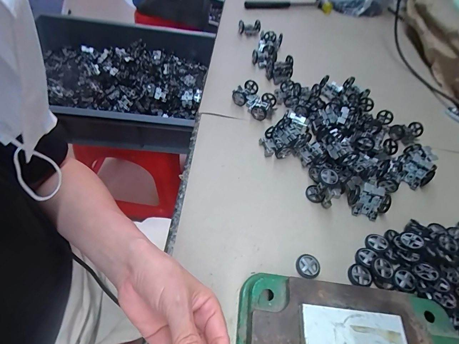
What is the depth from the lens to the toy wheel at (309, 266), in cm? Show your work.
Edges: (307, 254), (307, 278)
Actual size parallel to the image plane ~ 2.9 cm
Size in pixels = 278 - 254 = 24 px
Focal length ~ 260 px
Depth = focal length * actual size / size in pixels = 260 * 2.9 / 24 = 31.4 cm
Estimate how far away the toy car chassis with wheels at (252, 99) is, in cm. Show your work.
Edges: (233, 90), (271, 116)
Actual size parallel to the image plane ~ 8.2 cm
Size in pixels = sqrt((271 - 233)**2 + (116 - 90)**2) = 46 px
Depth = focal length * actual size / size in pixels = 260 * 8.2 / 46 = 46.3 cm
